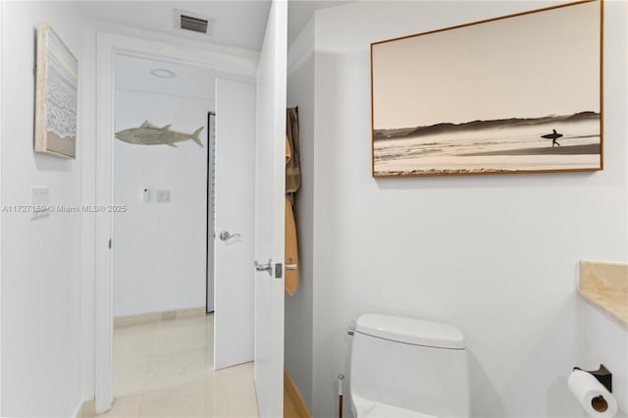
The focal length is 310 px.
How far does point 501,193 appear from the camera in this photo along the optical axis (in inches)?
49.7

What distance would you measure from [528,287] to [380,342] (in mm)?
619

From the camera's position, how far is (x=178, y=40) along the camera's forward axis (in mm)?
1854

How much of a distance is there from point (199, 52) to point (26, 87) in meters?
1.01

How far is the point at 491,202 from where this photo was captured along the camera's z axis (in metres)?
1.28

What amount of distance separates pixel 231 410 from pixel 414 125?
1768 mm

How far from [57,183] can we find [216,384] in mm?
1439

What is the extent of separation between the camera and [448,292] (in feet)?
4.43

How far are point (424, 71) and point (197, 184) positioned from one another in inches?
93.7

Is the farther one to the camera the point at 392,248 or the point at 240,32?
the point at 240,32

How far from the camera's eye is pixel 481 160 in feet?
4.15

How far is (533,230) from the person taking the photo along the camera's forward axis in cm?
122

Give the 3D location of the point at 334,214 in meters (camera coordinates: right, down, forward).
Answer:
(0.10, 0.03, 1.54)

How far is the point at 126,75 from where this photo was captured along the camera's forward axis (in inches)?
98.2

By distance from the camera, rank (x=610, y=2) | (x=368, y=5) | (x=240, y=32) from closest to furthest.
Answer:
(x=610, y=2) → (x=368, y=5) → (x=240, y=32)

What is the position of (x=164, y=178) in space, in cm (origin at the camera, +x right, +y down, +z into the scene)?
(-140, -29, 295)

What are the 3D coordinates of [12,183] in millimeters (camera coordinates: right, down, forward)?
(-974, -81, 1016)

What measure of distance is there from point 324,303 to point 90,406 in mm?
1374

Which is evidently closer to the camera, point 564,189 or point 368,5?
point 564,189

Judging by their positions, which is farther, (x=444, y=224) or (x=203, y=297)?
(x=203, y=297)

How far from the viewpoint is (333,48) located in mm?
1524

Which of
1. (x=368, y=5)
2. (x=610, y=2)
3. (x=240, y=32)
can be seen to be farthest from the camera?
(x=240, y=32)

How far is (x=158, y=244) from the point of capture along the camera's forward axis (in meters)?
2.95
